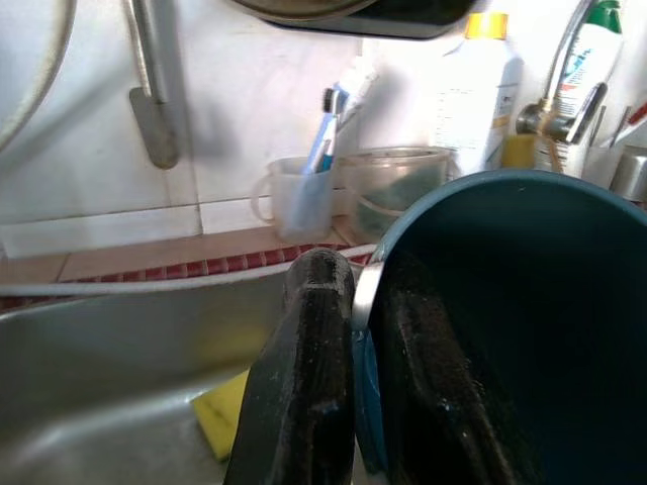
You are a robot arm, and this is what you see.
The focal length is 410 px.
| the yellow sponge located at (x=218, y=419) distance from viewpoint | 40 centimetres |
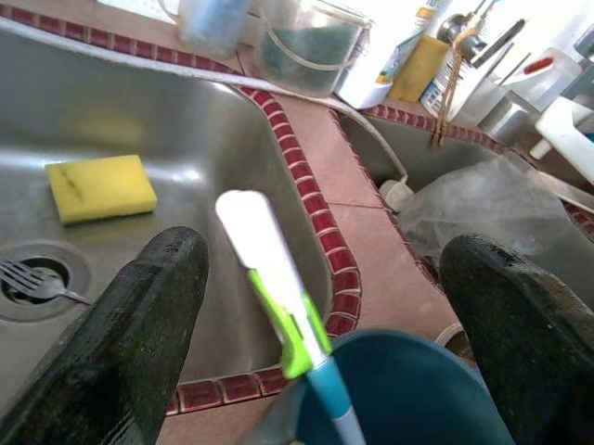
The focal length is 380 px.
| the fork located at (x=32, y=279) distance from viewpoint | 34 centimetres |
